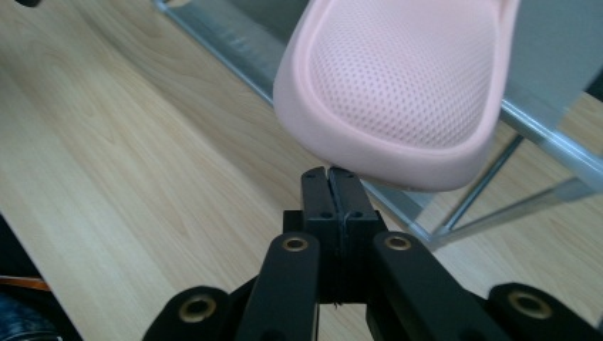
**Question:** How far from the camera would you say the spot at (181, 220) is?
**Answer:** 31.7 centimetres

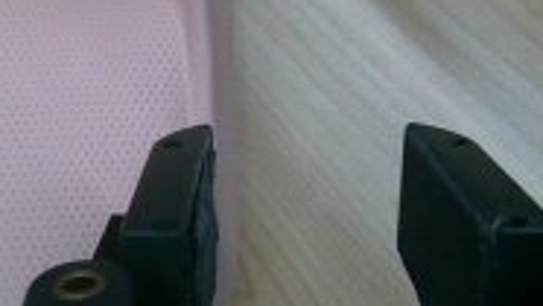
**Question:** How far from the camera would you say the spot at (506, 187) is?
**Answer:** 8.2 centimetres

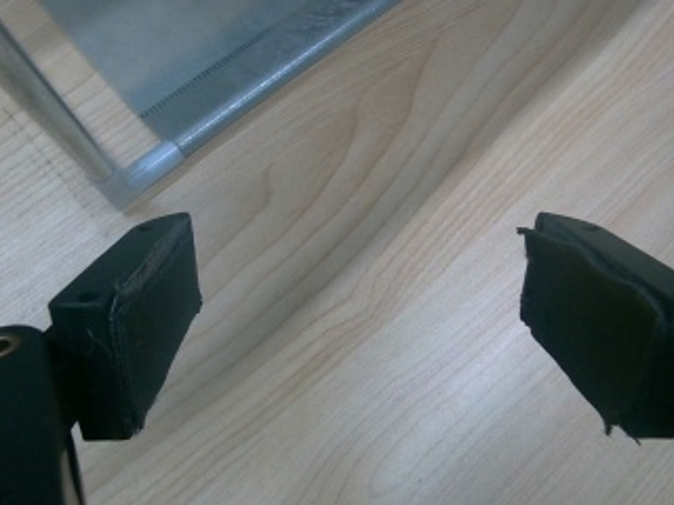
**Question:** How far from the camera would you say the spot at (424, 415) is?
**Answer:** 18.7 centimetres

